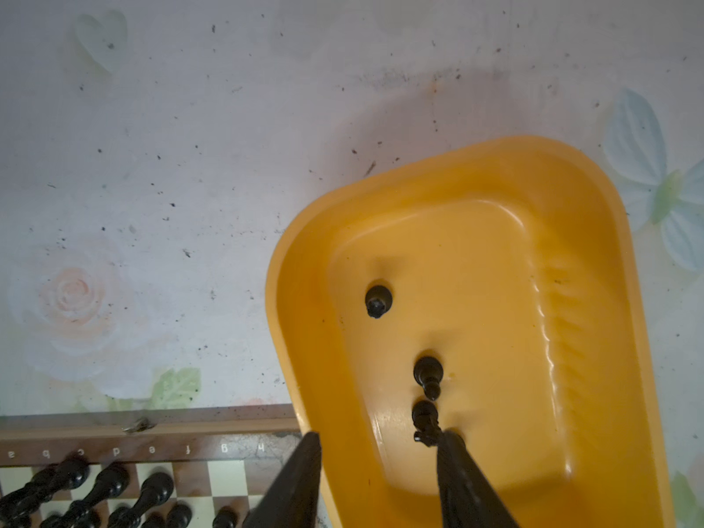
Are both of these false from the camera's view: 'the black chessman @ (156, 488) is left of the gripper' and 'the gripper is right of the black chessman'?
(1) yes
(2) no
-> (2) no
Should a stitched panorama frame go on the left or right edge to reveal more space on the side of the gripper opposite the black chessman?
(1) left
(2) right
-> (2) right
